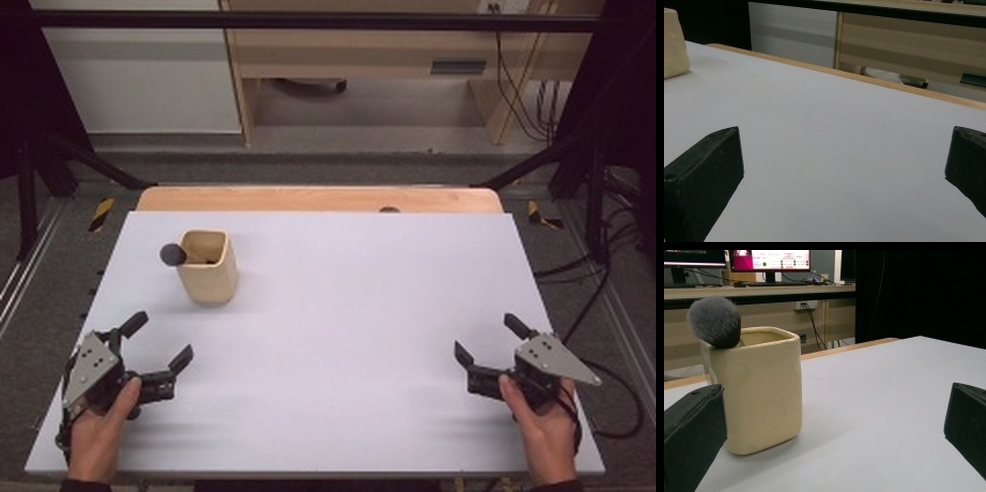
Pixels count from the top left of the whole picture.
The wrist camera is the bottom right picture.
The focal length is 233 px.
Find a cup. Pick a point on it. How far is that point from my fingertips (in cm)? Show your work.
Where the fingertips would meet: at (829, 393), depth: about 11.4 cm
Cup: at (757, 389), depth: about 20.5 cm
Forward = object depth - fingertip depth = 20.5 - 11.4 = 9.1 cm
Right of the fingertips: about -5.6 cm
Down from the fingertips: about 0.2 cm
Total distance = sqrt(forward^2 + right^2 + down^2) = sqrt(9.1^2 + (-5.6)^2 + 0.2^2) = 10.7 cm
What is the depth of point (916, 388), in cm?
36.7
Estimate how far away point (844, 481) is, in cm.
19.8
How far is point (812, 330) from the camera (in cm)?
171.0
